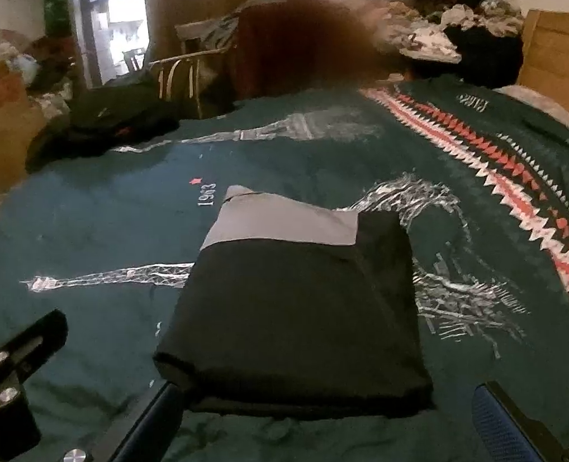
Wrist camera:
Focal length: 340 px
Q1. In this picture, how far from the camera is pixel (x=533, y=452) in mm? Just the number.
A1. 54

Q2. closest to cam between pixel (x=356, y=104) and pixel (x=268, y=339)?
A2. pixel (x=268, y=339)

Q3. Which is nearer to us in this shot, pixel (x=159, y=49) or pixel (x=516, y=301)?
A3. pixel (x=516, y=301)

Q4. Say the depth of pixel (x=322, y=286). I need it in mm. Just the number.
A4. 376

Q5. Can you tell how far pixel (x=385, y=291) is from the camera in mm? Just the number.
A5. 367

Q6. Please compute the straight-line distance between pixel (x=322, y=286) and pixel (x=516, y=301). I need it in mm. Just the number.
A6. 241

